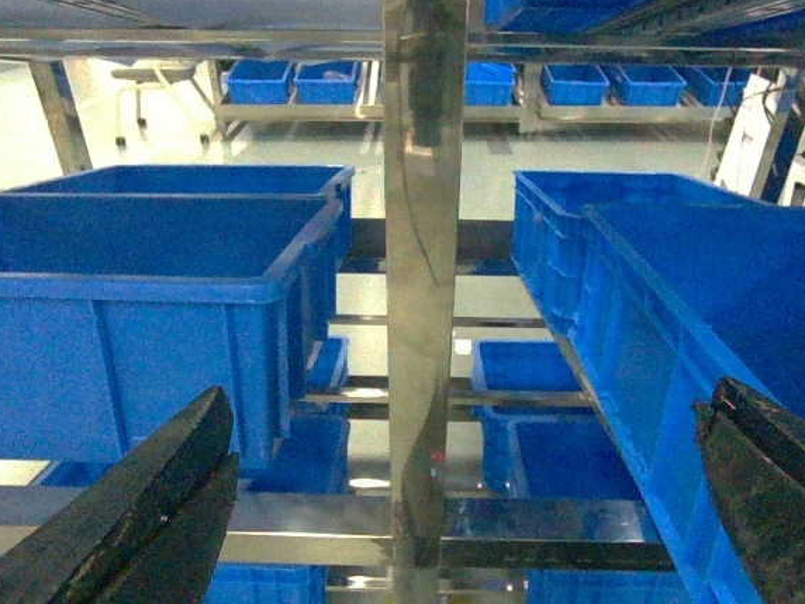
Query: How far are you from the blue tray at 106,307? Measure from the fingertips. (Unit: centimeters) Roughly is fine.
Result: 40 cm from the fingertips.
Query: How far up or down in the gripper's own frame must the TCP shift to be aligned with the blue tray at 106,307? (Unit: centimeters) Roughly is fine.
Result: Move the gripper 16 cm down.
